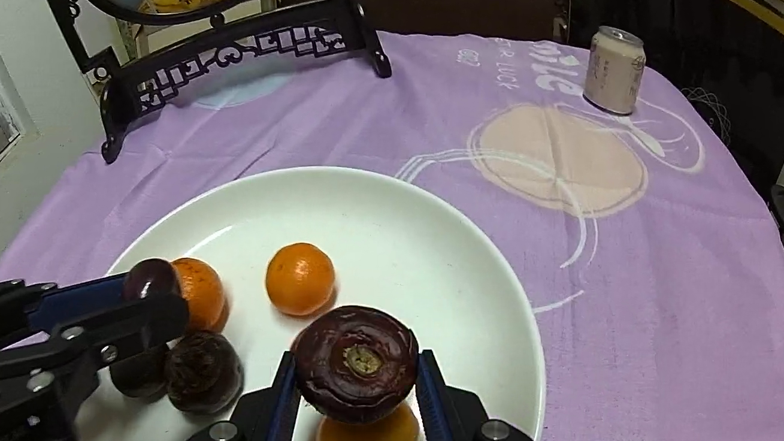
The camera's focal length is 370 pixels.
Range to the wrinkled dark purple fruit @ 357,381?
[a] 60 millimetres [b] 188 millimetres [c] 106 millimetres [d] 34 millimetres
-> c
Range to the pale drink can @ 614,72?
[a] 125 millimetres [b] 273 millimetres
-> b
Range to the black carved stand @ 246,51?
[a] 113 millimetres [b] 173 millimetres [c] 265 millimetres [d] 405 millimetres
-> d
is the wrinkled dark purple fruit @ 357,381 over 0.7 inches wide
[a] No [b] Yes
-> b
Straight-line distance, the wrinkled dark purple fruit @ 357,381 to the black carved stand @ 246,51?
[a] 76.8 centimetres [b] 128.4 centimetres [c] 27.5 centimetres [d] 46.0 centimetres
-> d
